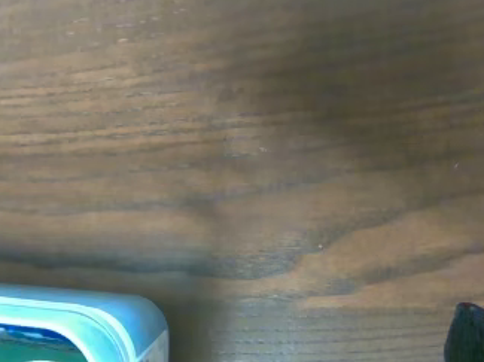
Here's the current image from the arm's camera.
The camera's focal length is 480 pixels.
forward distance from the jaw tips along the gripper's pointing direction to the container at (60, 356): 6 centimetres
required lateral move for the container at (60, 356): left
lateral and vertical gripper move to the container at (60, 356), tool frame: left 5 centimetres, down 7 centimetres
